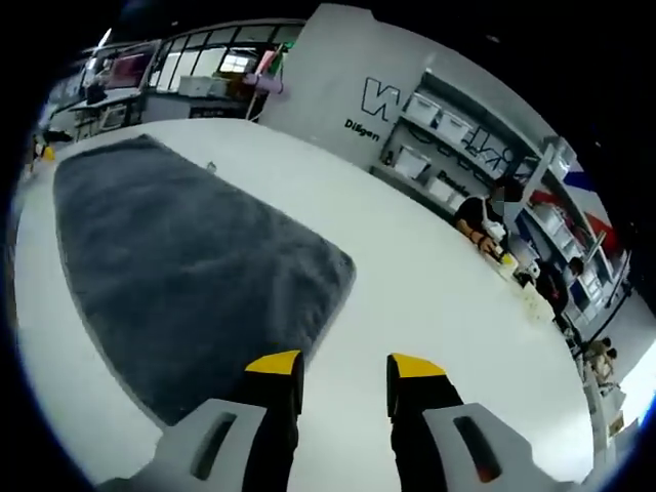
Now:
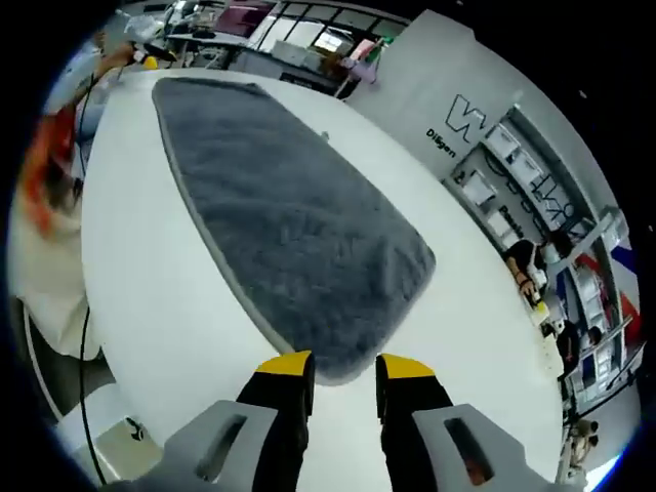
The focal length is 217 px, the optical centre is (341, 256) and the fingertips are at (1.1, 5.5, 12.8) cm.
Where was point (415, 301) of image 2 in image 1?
[333, 320]
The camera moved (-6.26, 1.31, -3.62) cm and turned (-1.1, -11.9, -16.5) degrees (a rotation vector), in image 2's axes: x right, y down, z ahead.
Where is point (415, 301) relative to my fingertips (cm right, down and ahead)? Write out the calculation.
In image 1: (333, 320)
Lens distortion: too large to triangulate
Estimated depth ≈ 28.3 cm
Right of the camera ≈ 10.3 cm
Down from the camera ≈ 6.3 cm
Offset = (right, down, depth) - fingertips = (10.3, 6.3, 28.3) - (1.1, 5.5, 12.8) = (9.2, 0.8, 15.5) cm
Between the fingers? no
